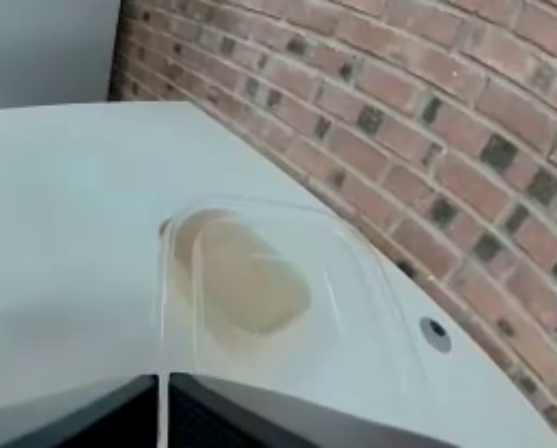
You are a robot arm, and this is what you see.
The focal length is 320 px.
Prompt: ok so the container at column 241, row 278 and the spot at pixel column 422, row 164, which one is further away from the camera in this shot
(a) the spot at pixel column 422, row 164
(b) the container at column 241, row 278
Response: a

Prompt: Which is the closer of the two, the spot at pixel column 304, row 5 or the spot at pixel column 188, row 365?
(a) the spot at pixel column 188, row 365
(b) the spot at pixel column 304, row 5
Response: a

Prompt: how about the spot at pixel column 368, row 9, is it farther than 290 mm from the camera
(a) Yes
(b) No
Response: a

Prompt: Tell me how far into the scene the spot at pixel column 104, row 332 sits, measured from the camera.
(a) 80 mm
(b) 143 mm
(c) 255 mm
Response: c

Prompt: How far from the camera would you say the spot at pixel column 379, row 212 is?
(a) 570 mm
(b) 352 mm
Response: a

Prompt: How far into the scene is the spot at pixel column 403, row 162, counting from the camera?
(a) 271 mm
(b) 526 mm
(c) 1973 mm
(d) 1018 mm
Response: b

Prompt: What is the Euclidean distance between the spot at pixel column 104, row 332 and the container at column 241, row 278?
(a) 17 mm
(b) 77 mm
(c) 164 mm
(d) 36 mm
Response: c

